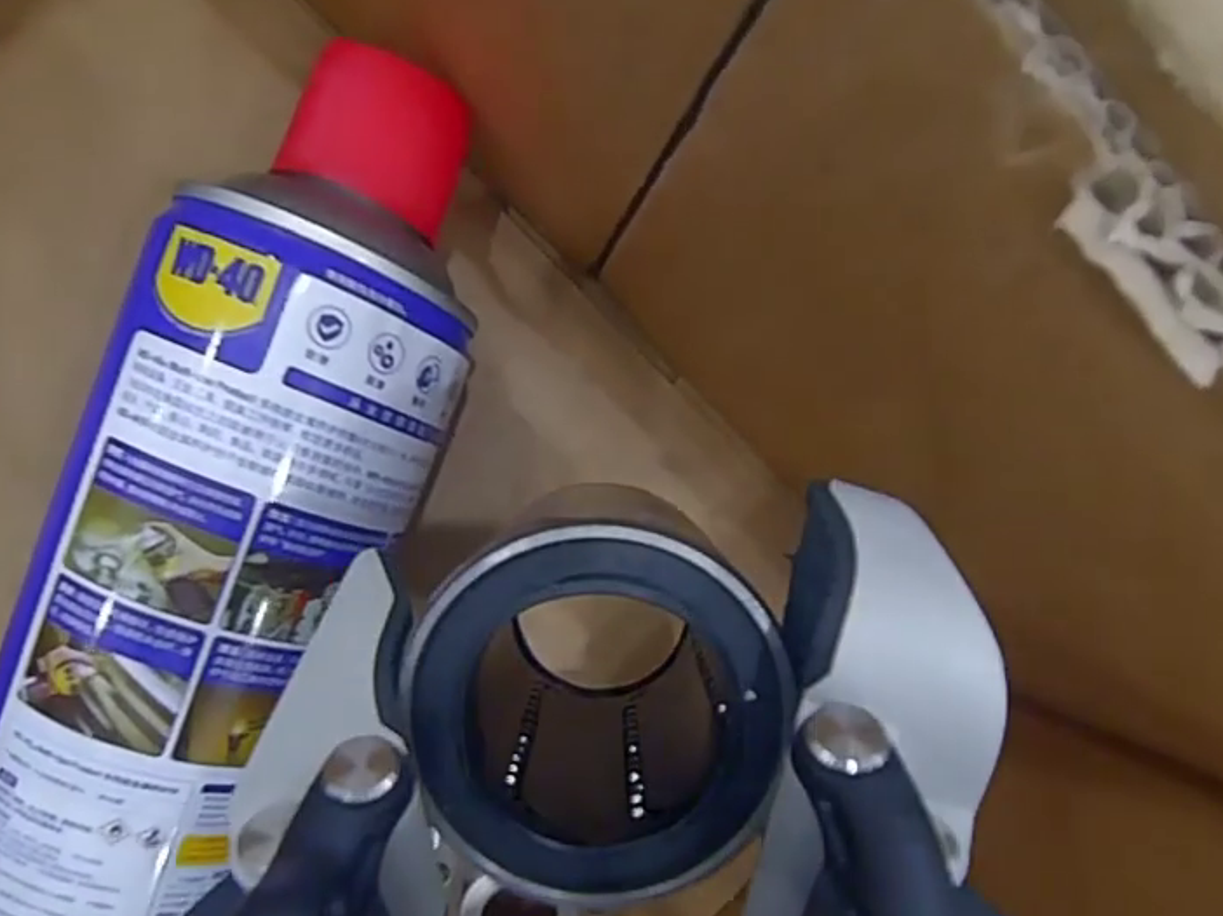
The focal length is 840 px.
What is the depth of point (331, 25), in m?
0.19
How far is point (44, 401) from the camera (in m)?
0.20
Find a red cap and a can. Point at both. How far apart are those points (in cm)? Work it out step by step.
Red cap: at (375, 124), depth ≈ 15.8 cm
Can: at (274, 399), depth ≈ 14.5 cm
Difference across the image ≈ 5.7 cm
Depth difference = 15.8 − 14.5 = 1.3 cm
Distance = √(difference across the image² + depth difference²) = √(5.7² + 1.3²) = 5.8 cm
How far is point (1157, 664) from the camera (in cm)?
13.0
